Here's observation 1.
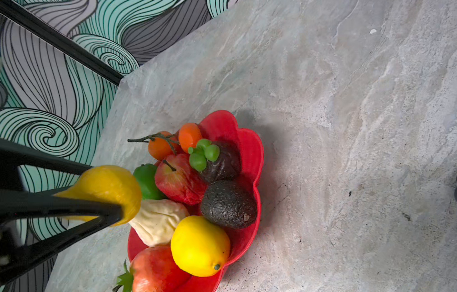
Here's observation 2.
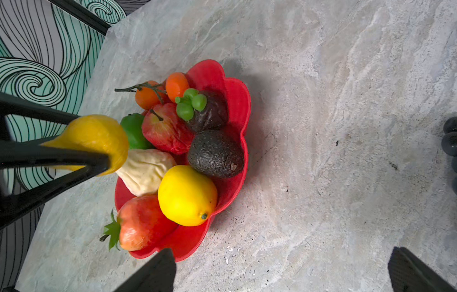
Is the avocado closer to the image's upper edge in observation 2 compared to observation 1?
Yes.
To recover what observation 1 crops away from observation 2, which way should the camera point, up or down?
Down.
